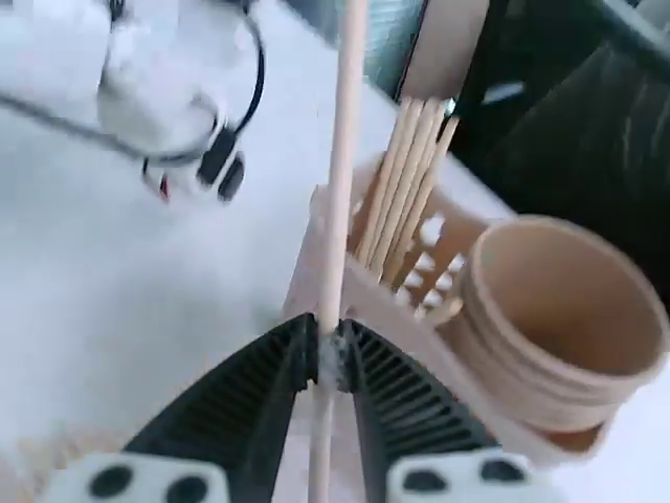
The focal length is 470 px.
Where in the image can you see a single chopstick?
[344, 157]

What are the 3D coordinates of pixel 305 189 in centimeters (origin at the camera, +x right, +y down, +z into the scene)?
(-2.5, -5.6, 48.8)

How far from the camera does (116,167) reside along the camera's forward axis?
0.441m

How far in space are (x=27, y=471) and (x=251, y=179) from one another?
297 mm

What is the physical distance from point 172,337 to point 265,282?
3.52 inches

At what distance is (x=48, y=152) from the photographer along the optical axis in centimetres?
43.0

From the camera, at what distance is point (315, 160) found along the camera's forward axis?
0.519m

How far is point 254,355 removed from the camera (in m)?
0.110

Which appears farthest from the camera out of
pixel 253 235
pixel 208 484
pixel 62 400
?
pixel 253 235

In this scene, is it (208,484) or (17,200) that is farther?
(17,200)

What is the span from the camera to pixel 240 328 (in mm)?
371

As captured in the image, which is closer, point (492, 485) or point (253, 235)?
point (492, 485)

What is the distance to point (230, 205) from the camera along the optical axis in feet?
1.472

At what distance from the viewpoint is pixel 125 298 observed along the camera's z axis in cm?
36.1

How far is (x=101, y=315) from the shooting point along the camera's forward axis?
1.141ft

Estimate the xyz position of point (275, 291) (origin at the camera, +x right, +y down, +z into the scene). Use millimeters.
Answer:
(-45, 41, 402)

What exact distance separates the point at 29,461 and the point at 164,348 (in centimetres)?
10.2

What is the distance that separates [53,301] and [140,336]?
0.222ft
